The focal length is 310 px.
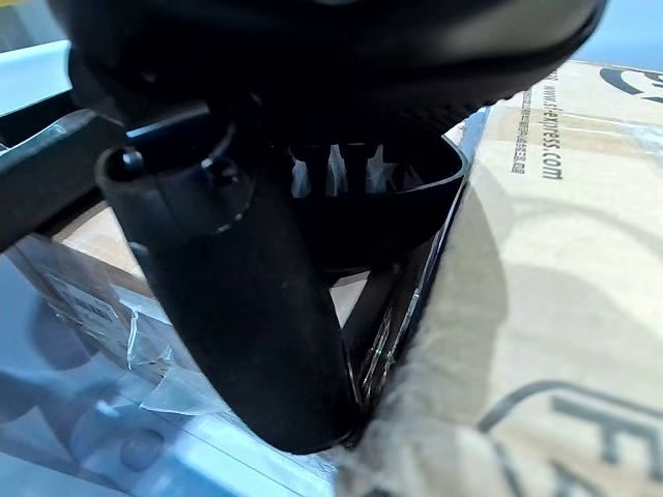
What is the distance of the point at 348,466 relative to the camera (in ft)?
0.215

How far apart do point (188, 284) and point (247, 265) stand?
12 mm

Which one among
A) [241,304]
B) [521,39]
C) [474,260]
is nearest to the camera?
[521,39]

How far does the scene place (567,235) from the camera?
0.095m

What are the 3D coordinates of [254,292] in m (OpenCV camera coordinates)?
(-0.015, 0.007, 0.064)

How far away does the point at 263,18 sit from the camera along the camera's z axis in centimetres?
4.1

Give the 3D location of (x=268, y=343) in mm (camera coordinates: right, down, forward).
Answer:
(-14, 19, 69)

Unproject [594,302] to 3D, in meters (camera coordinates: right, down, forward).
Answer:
(0.067, 0.011, 0.078)

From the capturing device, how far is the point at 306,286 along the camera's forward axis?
0.070m

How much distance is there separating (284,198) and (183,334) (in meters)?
0.037

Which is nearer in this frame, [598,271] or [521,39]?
[521,39]

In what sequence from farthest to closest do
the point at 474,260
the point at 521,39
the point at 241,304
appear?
the point at 474,260 > the point at 241,304 > the point at 521,39

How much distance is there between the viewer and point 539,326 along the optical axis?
7.4 centimetres

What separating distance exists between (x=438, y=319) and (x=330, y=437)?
0.134ft

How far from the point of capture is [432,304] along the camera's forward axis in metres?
0.082

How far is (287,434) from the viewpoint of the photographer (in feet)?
0.253

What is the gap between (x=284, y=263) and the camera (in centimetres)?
6.5

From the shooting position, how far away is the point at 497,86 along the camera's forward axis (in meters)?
0.051

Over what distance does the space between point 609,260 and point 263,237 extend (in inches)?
3.80

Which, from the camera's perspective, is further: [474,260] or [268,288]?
[474,260]

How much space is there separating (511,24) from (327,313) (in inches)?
2.44
